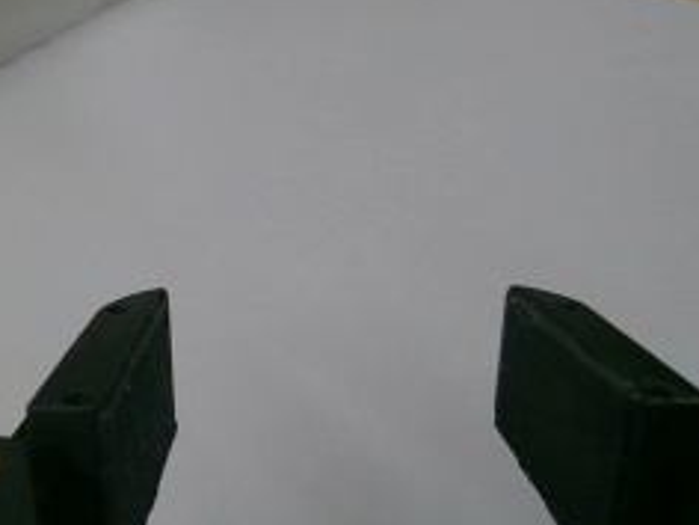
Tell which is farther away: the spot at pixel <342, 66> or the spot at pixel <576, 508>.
the spot at pixel <342, 66>
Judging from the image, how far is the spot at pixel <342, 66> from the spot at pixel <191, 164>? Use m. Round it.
0.10 m
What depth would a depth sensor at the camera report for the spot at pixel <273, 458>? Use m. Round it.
0.20 m
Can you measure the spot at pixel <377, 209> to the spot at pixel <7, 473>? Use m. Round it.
0.22 m
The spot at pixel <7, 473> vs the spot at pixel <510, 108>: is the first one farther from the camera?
no
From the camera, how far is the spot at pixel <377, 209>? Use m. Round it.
0.27 m
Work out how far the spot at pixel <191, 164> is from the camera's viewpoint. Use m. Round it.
0.29 m
